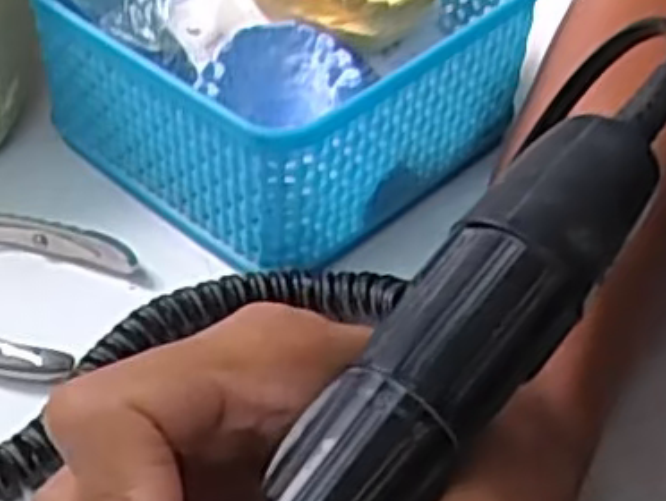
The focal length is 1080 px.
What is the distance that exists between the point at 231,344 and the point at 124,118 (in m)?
0.174

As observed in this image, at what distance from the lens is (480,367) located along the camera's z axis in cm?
19.9

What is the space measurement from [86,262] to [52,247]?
0.013m

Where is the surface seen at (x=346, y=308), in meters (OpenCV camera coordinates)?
(0.004, 0.018, 0.333)

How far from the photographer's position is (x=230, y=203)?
0.336 meters

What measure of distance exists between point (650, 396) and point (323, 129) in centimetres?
12.0

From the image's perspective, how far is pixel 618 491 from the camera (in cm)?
30.7

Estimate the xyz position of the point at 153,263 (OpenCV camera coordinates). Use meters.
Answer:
(-0.060, 0.004, 0.358)

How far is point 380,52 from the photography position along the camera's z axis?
0.387 meters

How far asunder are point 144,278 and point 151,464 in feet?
0.570

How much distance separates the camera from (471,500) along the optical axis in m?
0.199

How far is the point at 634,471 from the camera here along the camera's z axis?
1.018 ft

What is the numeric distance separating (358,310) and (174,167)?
0.076 metres

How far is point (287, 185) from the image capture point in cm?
32.1

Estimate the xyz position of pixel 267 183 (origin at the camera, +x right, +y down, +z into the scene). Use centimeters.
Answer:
(-2.0, -2.0, 31.9)

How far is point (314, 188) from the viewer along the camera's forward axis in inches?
12.89

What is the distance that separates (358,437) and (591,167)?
0.072 metres

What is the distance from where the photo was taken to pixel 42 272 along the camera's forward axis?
0.355m
